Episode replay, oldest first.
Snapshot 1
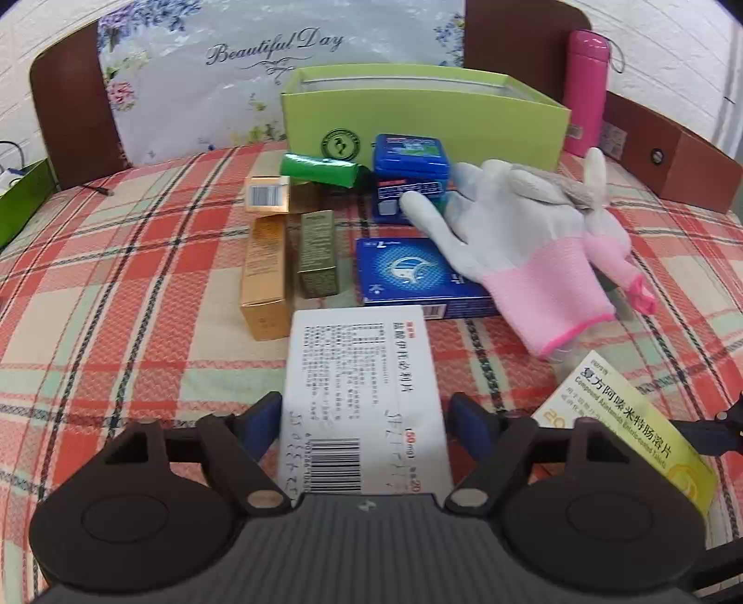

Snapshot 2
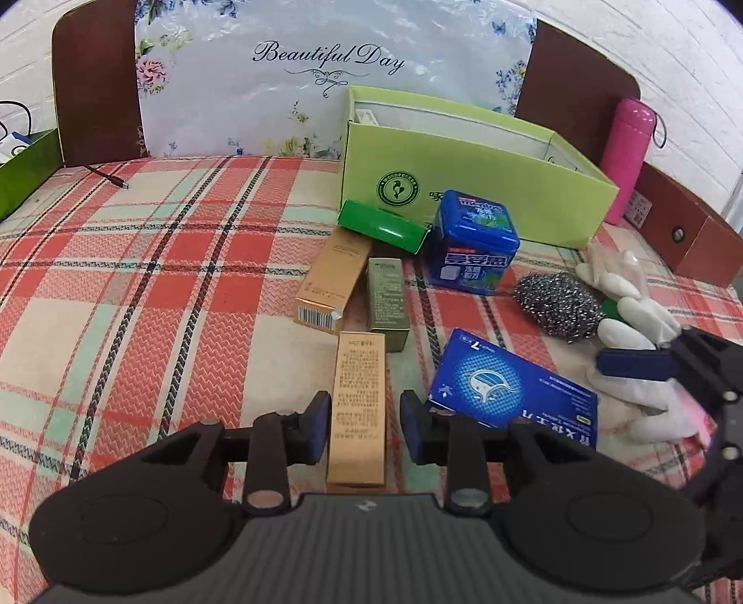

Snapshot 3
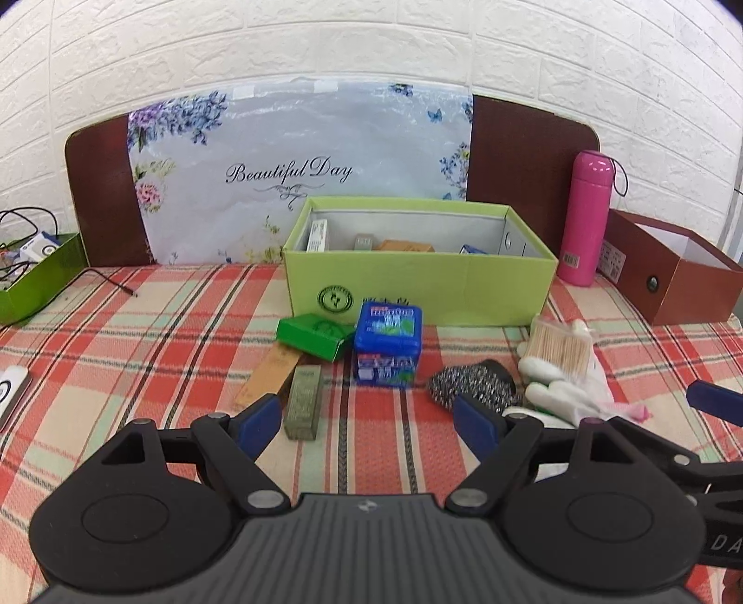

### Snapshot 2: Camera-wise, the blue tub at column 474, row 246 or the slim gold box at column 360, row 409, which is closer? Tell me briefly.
The slim gold box sits closer.

